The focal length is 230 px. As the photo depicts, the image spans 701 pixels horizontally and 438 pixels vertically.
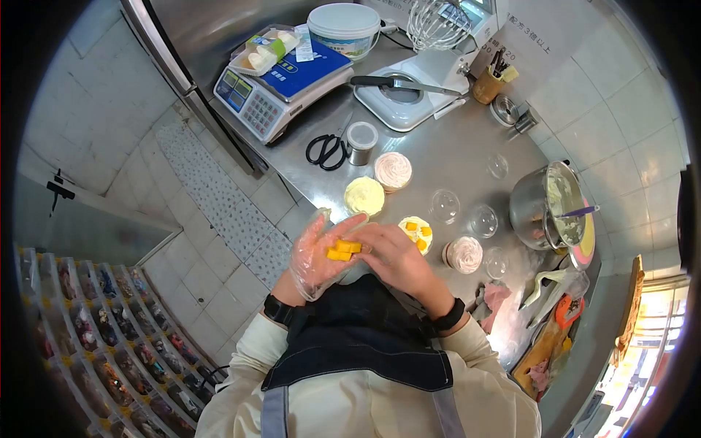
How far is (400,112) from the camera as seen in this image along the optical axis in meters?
0.578

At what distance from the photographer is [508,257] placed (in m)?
0.555

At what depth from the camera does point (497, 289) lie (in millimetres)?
525

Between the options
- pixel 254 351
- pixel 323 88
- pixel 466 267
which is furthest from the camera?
pixel 323 88

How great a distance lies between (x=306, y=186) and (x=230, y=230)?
950 mm

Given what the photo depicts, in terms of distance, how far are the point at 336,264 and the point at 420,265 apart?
13.8 centimetres

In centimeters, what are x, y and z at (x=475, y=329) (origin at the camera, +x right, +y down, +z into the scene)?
(20.2, 18.5, 30.7)

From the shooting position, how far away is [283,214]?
1.301m

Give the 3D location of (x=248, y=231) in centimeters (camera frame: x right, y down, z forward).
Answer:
(-64.2, 6.4, 123.8)

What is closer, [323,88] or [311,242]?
[311,242]

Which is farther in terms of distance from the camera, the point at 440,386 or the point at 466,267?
the point at 466,267

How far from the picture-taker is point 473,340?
29.8 cm

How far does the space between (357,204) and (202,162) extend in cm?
141.0

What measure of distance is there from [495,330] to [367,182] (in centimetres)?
57.2

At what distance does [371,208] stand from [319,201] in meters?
0.151

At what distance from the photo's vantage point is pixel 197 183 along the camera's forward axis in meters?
1.237

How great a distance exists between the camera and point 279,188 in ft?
4.357

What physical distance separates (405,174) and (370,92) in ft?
0.936

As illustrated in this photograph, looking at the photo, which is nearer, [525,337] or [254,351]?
[254,351]

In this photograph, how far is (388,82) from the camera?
54.3cm

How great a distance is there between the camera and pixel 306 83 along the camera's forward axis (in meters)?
0.456

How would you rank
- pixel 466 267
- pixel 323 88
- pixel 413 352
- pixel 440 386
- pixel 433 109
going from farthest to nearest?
pixel 433 109 > pixel 323 88 > pixel 466 267 > pixel 413 352 > pixel 440 386

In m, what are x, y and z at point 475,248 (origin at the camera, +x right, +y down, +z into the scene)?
(0.276, 0.065, 0.461)
